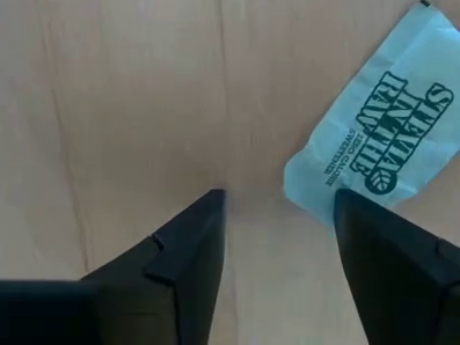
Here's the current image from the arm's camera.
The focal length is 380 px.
Q1. Need to align with the stevia packet: what's my horizontal and vertical correction? Reply in plain English.
A1. To point right at the stevia packet, I need to shift 33 millimetres right and 26 millimetres up.

